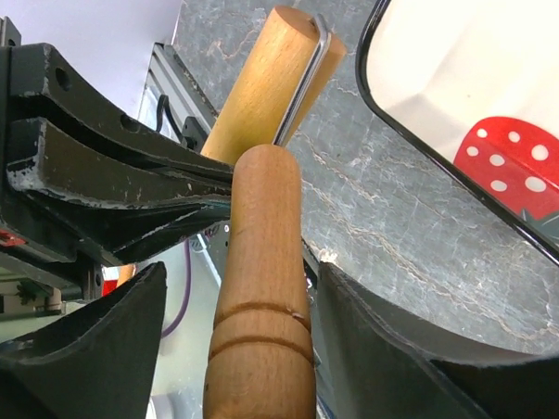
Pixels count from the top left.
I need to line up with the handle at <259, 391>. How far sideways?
Right by 5 millimeters.
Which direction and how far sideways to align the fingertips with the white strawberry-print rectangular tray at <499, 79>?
Right by 135 millimeters.
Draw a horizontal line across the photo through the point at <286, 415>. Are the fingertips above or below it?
Above.
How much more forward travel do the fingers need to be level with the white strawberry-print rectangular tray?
109 millimeters.
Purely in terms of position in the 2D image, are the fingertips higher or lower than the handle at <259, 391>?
Higher.
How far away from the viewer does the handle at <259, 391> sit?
96 millimeters.
